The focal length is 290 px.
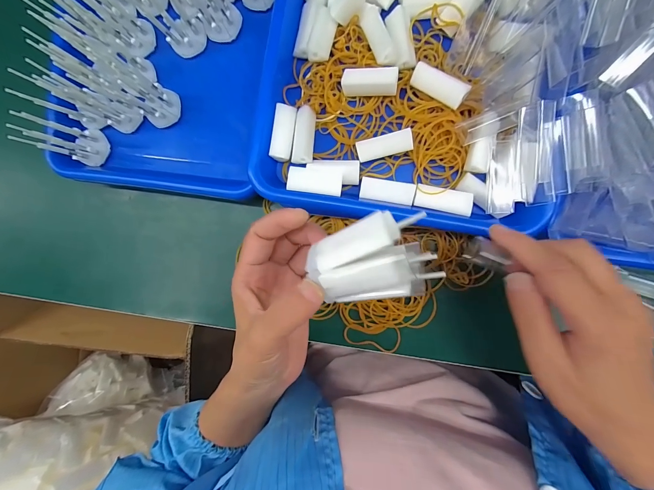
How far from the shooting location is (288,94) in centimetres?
26.0

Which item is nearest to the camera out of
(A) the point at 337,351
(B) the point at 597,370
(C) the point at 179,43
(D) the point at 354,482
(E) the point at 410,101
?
(B) the point at 597,370

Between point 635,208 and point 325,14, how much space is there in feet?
0.96

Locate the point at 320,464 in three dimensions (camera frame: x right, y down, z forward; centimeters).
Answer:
(-0.4, 14.2, 18.8)

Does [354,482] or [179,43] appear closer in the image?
[354,482]

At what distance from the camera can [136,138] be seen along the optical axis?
12.60 inches

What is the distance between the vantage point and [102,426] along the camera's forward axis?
16.09 inches

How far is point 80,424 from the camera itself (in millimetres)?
399

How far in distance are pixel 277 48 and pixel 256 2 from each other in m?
0.09

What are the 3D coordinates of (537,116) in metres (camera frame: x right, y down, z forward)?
(0.161, -0.098, 0.222)

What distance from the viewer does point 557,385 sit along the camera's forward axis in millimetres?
176

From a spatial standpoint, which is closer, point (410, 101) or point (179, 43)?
point (410, 101)

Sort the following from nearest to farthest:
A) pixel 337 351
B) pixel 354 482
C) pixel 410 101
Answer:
1. pixel 354 482
2. pixel 410 101
3. pixel 337 351

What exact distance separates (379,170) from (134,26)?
0.29 m

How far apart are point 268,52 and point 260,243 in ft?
0.55

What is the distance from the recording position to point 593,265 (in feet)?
0.57

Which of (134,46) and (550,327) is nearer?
(550,327)

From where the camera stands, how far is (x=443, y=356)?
0.28 m

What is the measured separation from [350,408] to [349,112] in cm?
25.6

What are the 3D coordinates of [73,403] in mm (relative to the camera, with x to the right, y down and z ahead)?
(-443, 278, 509)

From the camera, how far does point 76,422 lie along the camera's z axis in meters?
0.40

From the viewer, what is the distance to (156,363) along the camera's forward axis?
2.276ft

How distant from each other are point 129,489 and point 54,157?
321 millimetres
